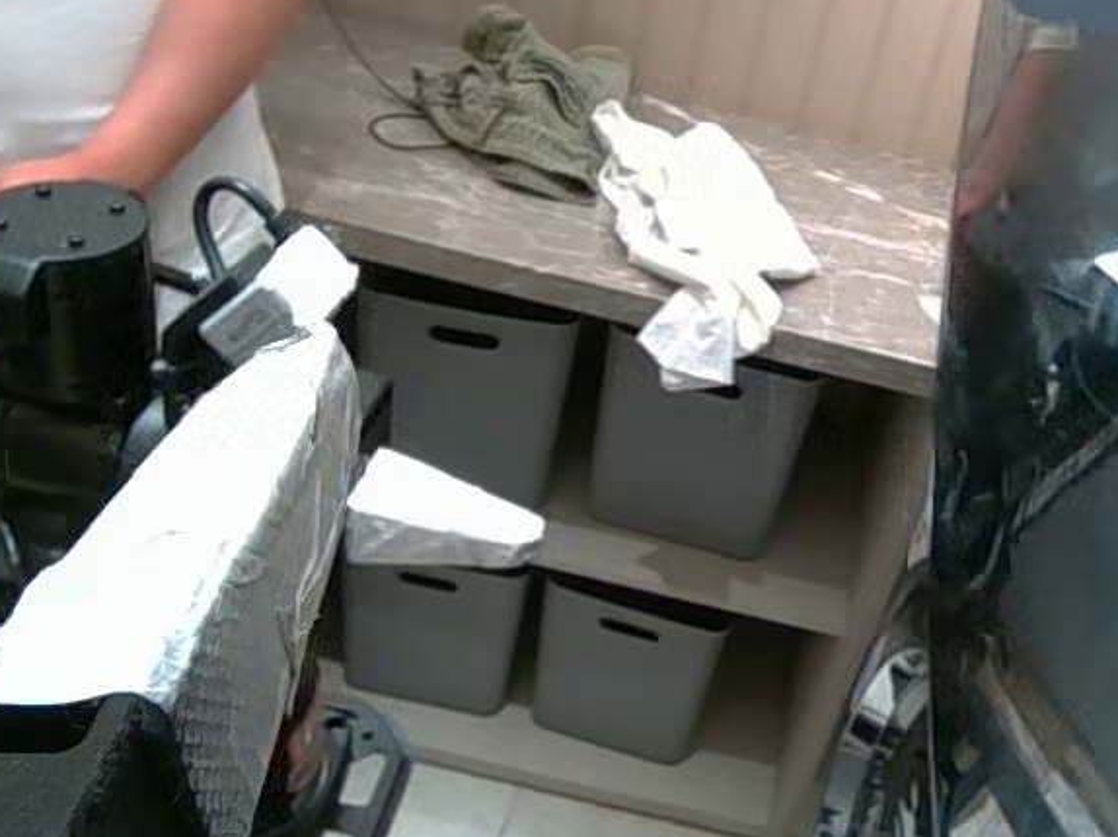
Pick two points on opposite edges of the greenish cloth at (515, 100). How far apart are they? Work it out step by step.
Physical size ≈ 16.5 cm
Edges: (489, 171), (541, 34)
Apparent size = √((541 - 489)² + (171 - 34)²) = 147 px
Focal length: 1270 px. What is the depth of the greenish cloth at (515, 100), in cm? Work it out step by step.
Distance from the camera = focal length × physical size / apparent size = 1270 × 16.5 / 147 = 142.6 cm
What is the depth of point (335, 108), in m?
1.384
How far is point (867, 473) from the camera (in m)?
1.505
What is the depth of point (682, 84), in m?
1.589
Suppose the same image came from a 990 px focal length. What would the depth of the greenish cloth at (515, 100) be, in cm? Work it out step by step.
Distance from the camera = focal length × physical size / apparent size = 990 × 16.5 / 147 = 111.1 cm
